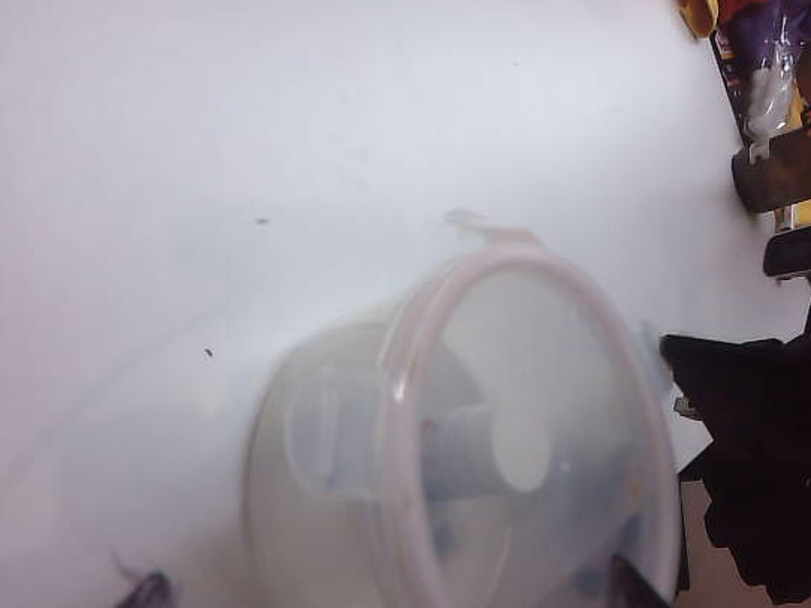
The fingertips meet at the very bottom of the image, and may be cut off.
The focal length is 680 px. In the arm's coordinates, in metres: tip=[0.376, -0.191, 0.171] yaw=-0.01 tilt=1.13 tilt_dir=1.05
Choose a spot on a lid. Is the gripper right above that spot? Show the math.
Lid: pixel (473, 575)
Where the gripper would land: (42, 591)
Offset right in the picture ~ 0.149 m
Offset up in the picture ~ 0.010 m
Picture right, in the arm's axes = (cos(yaw), sin(yaw)) = (cos(-0.01), sin(-0.01)) = (1.000, -0.010)
Picture up, in the arm's axes = (-sin(yaw), cos(yaw)) = (0.010, 1.000)
Move = offset right * picture right + offset up * picture up = 0.149 * (1.000, -0.010) + 0.010 * (0.010, 1.000) = (0.149, 0.009) m
Goal = tip + move = (0.376, -0.191) + (0.149, 0.009) = (0.525, -0.182) m
Length of the move = sqrt(0.149**2 + 0.009**2) = 0.149 m
Lined up (within 0.02 m)? 0.149 >= 0.02, so no
